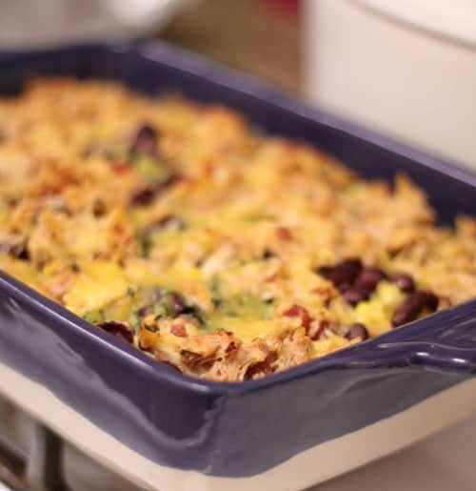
Longest visible extent of the black bean at x=118, y=331 (millimetres)?
12

